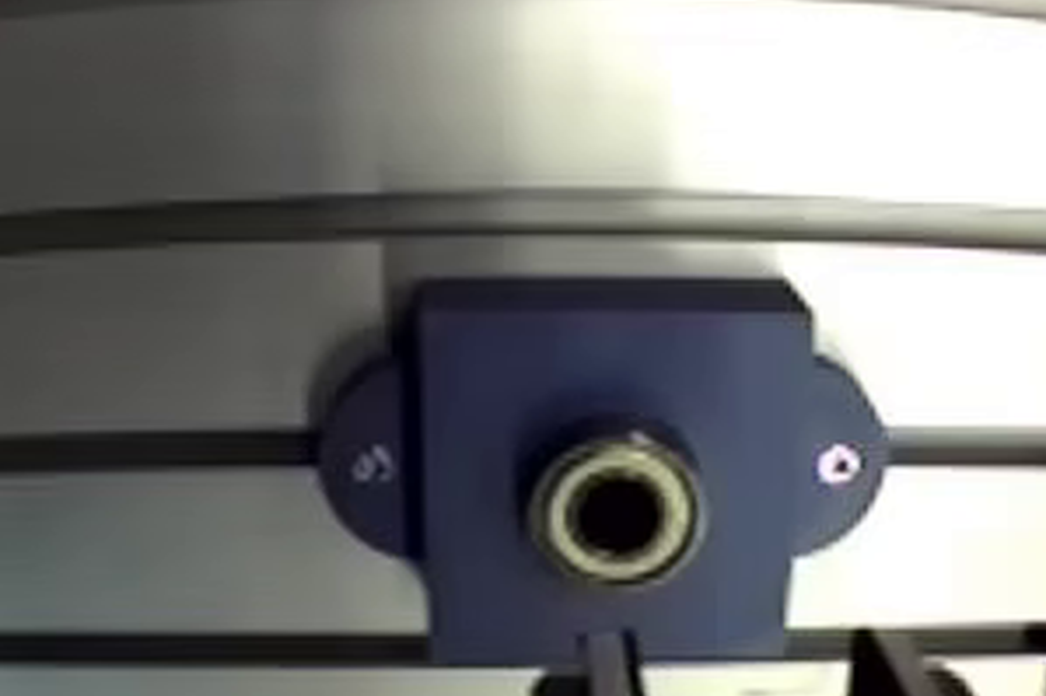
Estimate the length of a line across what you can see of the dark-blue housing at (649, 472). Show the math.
True size ≈ 11.8 cm
Endpoints: (320, 472), (883, 472)
Size in the image = 883 - 320 = 563 px
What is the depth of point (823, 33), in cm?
24.5
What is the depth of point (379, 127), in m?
0.253
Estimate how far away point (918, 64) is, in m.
0.248
